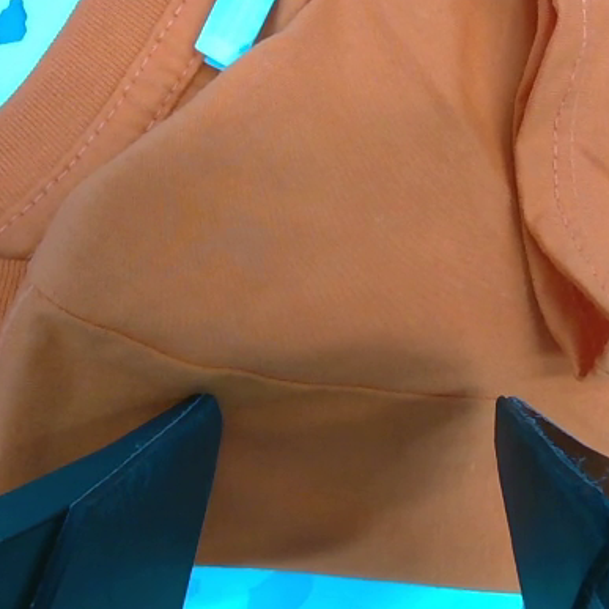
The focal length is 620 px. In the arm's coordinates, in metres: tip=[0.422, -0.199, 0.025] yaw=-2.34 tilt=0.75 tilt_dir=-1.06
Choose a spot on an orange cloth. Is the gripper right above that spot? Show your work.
Orange cloth: pixel (554, 166)
Going straight down, the gripper lands at: (346, 400)
Error right in the image ≈ 0.055 m
Error up in the image ≈ 0.060 m
Image right, in the arm's axes = (cos(yaw), sin(yaw)) = (cos(-2.34), sin(-2.34)) = (-0.696, -0.718)
Image up, in the arm's axes = (-sin(yaw), cos(yaw)) = (0.718, -0.696)
Move = error right × image right + error up × image up = 0.055 × (-0.696, -0.718) + 0.060 × (0.718, -0.696) = (0.005, -0.081) m
Goal = tip + move = (0.422, -0.199) + (0.005, -0.081) = (0.427, -0.280) m
Distance to move = √(0.005² + (-0.081)²) = 0.081 m
Lined up (within 0.02 m)? 0.081 ≥ 0.02, so no
